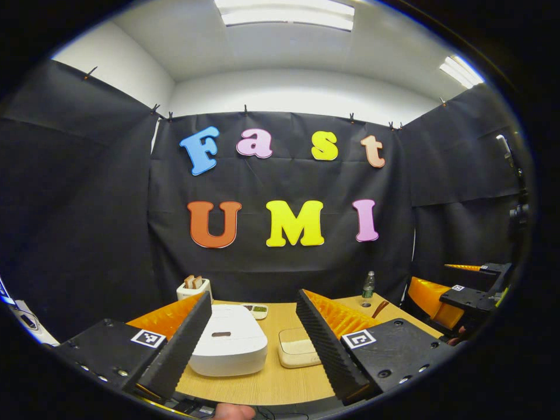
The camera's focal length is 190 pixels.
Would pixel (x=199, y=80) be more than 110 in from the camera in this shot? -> No
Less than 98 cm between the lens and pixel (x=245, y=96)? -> No
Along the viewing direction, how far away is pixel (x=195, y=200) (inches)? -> Close to 38.5 in.
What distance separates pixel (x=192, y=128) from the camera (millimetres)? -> About 1004 mm.
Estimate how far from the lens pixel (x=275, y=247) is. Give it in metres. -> The depth is 1.000 m.
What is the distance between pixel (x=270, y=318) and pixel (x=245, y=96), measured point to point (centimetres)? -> roughly 170.0 cm
